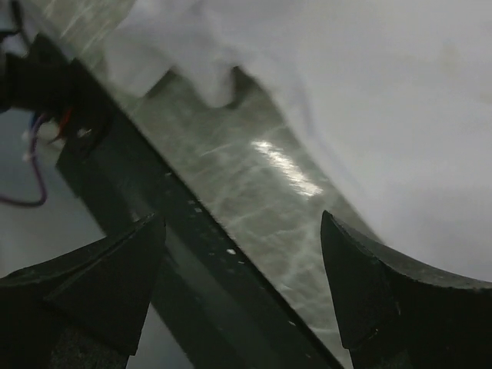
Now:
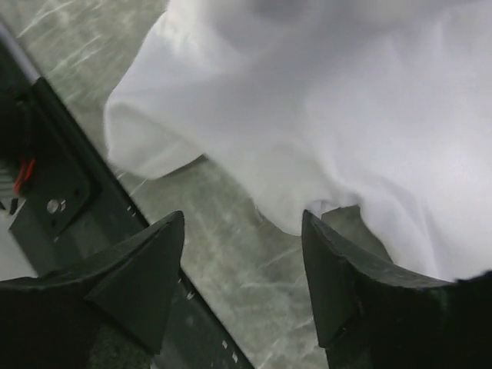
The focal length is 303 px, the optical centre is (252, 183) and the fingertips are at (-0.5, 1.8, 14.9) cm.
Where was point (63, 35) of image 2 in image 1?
[88, 27]
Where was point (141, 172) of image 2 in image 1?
[131, 90]
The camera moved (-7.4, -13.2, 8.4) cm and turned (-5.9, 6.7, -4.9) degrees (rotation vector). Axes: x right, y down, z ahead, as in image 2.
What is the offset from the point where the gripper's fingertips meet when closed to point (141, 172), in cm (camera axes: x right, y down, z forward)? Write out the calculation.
Same point in image 1: (131, 90)
Lens distortion: small
With the camera's turn undone = (131, 90) rotated by (5.9, -6.7, 4.9) degrees = (92, 35)
Disparity in y = 35 - 172 = -137 px
Pixels from centre = 35 - 183 = -148 px
Depth = (focal length * move down - pixels from centre * move ahead) / disparity = (303 * (-13.2) - (-148) * 8.4) / (-137) = (-3999.6 - (-1243.2)) / (-137) = -2756.4 / (-137) = 20.1 cm
Right of the camera = (x - centre x) * depth / focal length = (141 - 252) * 20.1 / 303 = -7.4 cm
Down from the camera = (y - centre y) * depth / focal length = (172 - 183) * 20.1 / 303 = -0.7 cm
Offset = (right, down, depth) - fingertips = (-7.4, -0.7, 20.1) - (-0.5, 1.8, 14.9) = (-6.9, -2.5, 5.2) cm
Between the fingers? no
